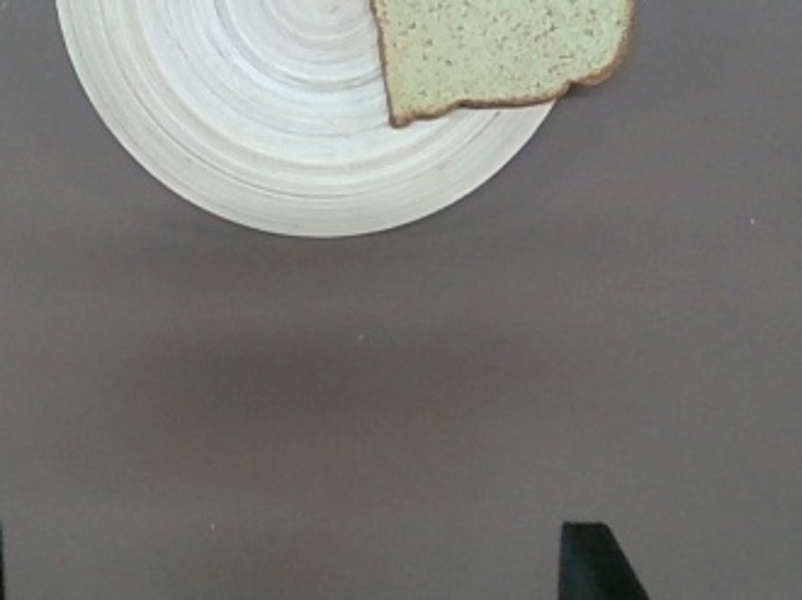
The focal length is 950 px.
Q1. Forward distance along the approach axis, fingertips to the bread located at (501,3)? In m, please.
A1. 0.361

Q2. With depth held fixed, what translation aligns the gripper with the bread located at (501,3)? In m, please.
A2. 0.095 right; 0.130 up

